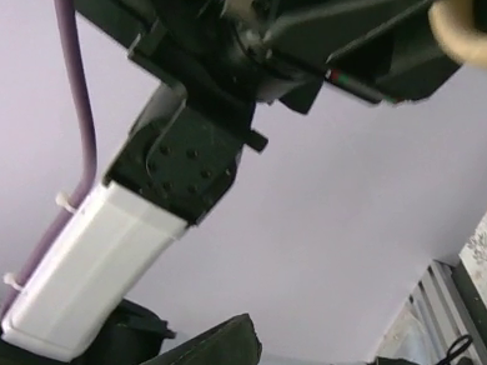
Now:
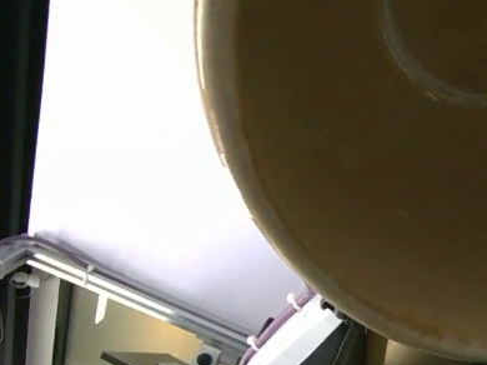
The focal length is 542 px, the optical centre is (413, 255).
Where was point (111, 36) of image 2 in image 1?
out of view
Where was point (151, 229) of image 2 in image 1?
out of view
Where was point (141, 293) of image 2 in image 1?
out of view
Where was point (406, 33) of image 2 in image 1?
out of view
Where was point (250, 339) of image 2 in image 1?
[10, 311]
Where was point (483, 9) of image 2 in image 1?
out of view
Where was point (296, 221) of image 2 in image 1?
moved
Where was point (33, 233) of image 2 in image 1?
out of view
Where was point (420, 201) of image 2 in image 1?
out of view
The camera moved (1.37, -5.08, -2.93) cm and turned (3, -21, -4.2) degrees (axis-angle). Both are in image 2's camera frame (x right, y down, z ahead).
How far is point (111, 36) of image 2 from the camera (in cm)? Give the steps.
Same point in image 1: out of view, so can't triangulate
Depth ≈ 69.0 cm
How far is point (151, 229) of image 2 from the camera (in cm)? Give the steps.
Same point in image 1: out of view, so can't triangulate
Depth ≈ 82.1 cm
